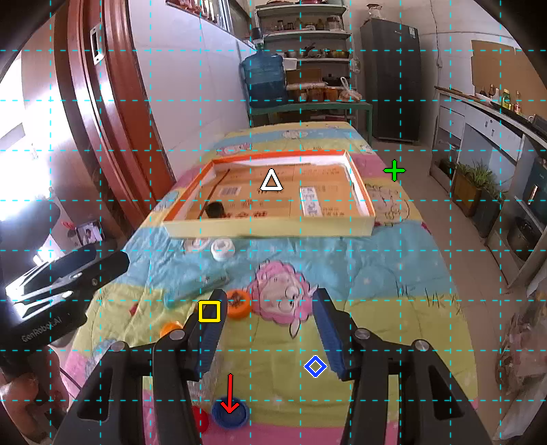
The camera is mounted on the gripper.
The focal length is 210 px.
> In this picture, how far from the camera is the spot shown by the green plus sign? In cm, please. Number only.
140.9
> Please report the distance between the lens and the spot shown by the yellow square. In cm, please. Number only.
9.2
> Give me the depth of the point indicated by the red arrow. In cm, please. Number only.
12.5
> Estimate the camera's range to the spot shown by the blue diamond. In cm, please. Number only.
15.4
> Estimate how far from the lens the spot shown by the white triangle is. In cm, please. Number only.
38.8
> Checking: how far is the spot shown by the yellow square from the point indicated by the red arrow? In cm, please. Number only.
11.0
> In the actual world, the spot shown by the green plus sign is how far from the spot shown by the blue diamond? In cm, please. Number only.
170.3
